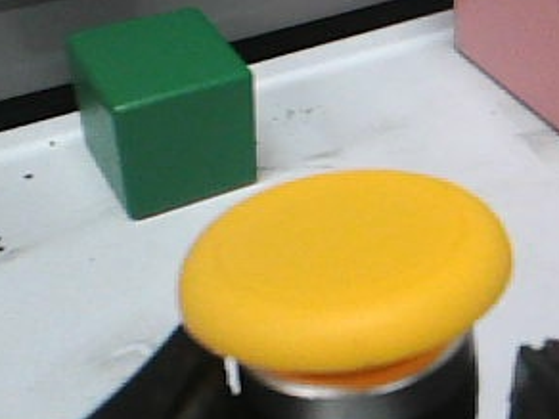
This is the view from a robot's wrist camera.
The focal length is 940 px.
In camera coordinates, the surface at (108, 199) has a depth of 13 in.
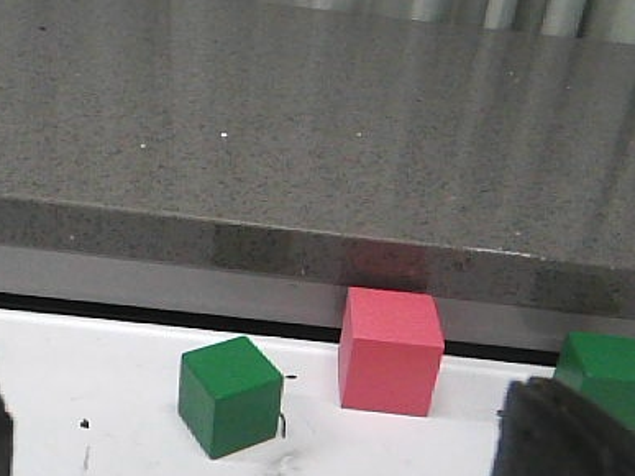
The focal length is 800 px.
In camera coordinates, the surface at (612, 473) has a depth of 3 in.
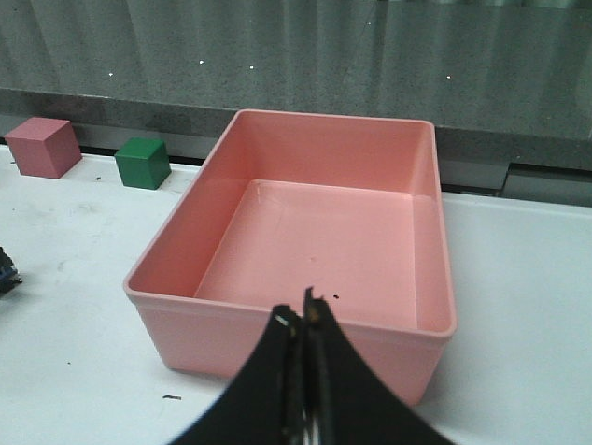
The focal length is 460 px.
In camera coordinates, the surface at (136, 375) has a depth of 16 in.
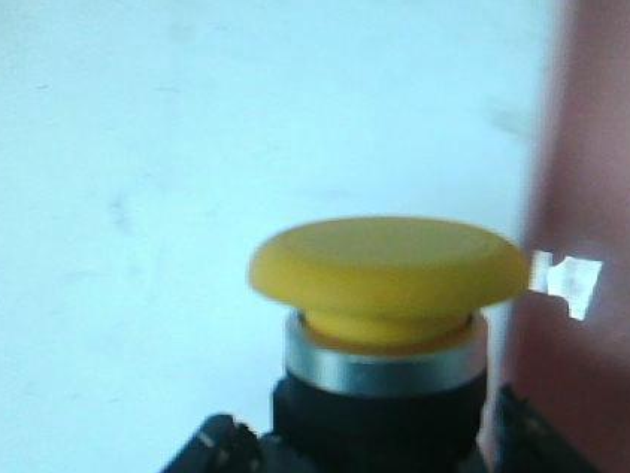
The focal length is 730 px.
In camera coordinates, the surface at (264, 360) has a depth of 11 in.
